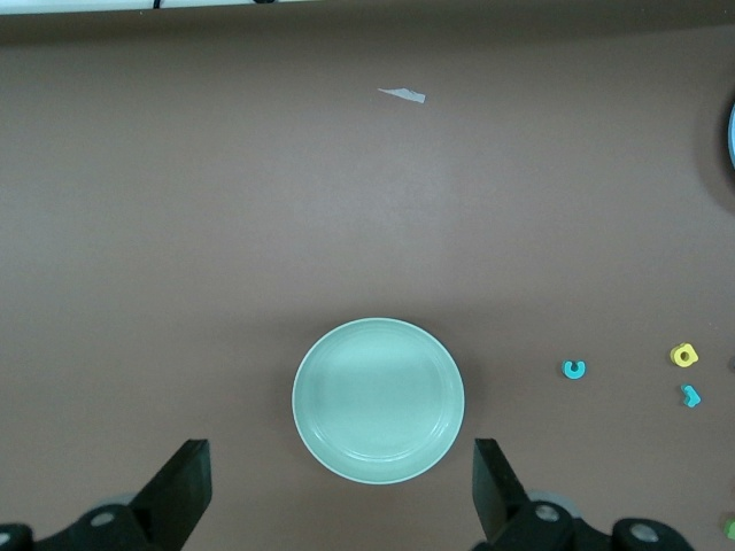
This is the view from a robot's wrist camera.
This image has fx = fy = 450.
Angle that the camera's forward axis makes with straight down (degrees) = 4
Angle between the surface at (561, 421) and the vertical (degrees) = 90
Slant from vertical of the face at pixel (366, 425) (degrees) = 89
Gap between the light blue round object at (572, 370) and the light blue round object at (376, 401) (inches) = 4.9
